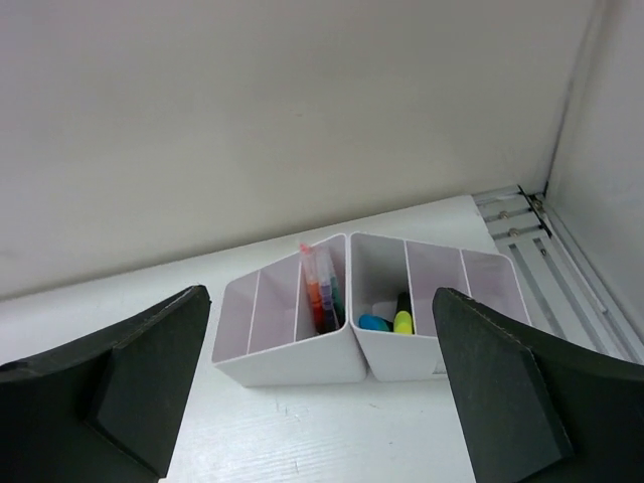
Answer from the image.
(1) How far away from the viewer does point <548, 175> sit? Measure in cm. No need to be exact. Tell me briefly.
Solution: Seen from the camera, point <548, 175> lies at a depth of 52 cm.
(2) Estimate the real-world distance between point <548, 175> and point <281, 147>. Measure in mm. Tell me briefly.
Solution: Measured in 3D, the distance from point <548, 175> to point <281, 147> is 358 mm.
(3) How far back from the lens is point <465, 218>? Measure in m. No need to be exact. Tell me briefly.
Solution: The range from the camera to point <465, 218> is 0.50 m.
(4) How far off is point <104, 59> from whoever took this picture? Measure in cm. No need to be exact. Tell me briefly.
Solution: The distance between the lens and point <104, 59> is 34 cm.
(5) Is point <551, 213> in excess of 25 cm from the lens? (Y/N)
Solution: Y.
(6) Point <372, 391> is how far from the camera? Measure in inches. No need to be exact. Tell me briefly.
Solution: From where the picture was taken, point <372, 391> is about 16 in away.
